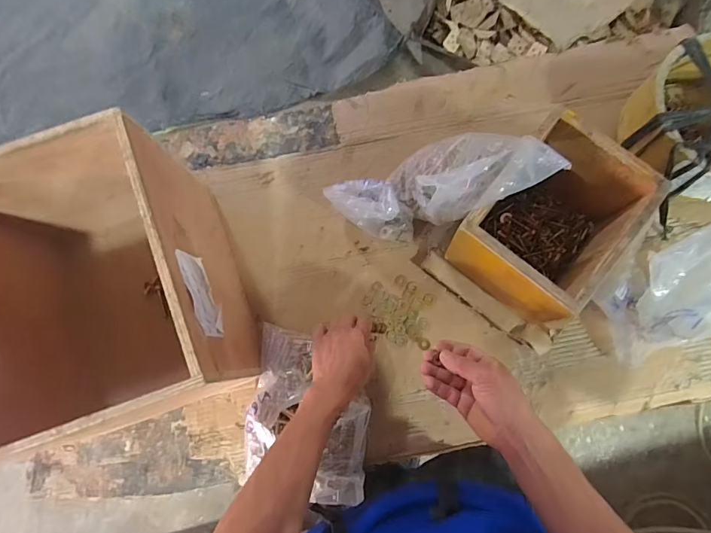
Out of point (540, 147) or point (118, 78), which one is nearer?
point (540, 147)

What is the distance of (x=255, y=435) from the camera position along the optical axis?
589mm

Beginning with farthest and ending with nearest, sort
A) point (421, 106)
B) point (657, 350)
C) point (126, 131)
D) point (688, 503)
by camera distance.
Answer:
point (688, 503)
point (421, 106)
point (657, 350)
point (126, 131)

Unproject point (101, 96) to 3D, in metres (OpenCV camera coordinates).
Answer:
(-0.858, -0.570, 1.600)

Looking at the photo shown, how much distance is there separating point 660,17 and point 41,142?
175.8cm

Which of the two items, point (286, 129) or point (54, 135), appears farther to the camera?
point (286, 129)

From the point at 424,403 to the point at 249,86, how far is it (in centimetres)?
136.5

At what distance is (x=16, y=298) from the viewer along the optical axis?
1.970 ft

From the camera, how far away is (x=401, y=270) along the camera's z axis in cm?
68.3

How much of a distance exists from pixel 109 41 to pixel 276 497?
1761mm

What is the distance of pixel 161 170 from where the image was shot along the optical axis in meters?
0.55

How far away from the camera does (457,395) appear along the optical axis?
49.8 cm

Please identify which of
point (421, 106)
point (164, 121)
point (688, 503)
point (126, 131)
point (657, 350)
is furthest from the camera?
point (164, 121)

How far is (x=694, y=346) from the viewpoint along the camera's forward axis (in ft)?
1.99

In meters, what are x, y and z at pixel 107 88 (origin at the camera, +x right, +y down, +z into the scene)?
(-0.838, -0.599, 1.601)

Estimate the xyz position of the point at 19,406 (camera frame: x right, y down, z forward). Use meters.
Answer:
(-0.390, 0.166, 0.524)

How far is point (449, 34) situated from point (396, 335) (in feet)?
3.97

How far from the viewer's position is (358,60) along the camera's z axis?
150.1cm

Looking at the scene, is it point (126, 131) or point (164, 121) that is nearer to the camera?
point (126, 131)

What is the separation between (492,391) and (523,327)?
232 millimetres

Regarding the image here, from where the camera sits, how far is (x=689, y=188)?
62.5 centimetres

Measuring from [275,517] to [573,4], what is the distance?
5.213 feet

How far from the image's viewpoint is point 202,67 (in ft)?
5.33
